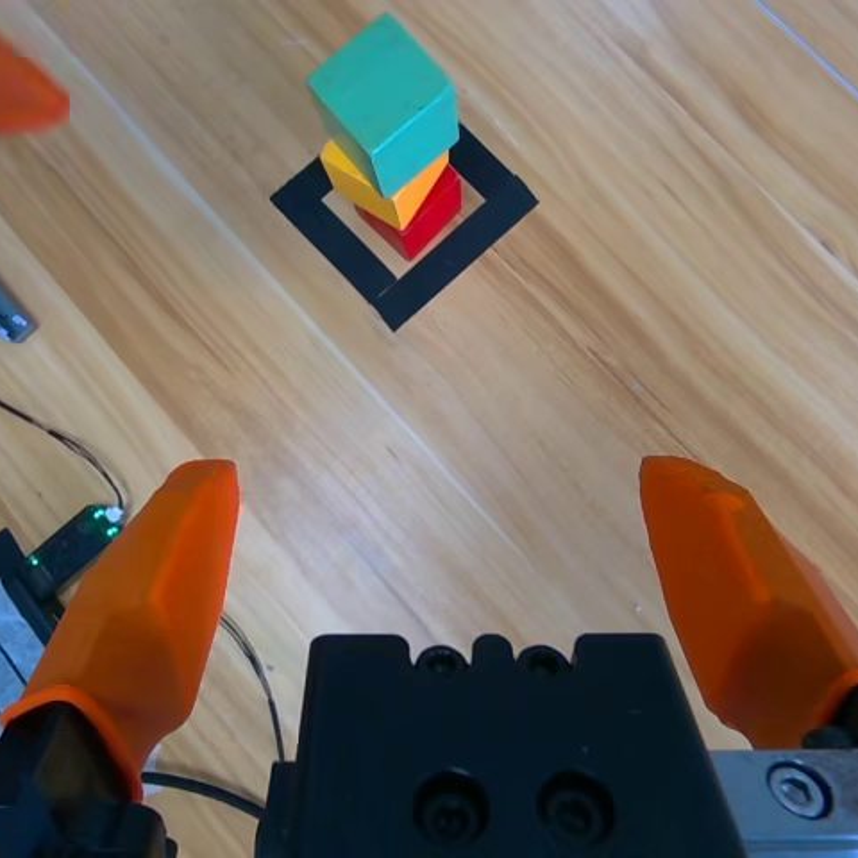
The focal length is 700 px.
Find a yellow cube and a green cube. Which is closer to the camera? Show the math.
Yellow cube: pixel (395, 210), depth ≈ 30.0 cm
Green cube: pixel (386, 99), depth ≈ 25.3 cm
Depths: 25.3 < 30.0
Answer: green cube
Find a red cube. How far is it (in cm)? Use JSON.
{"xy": [438, 210], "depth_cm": 34.2}
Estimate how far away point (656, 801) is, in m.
0.067
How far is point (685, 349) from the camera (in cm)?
35.4
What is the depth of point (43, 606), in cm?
36.1
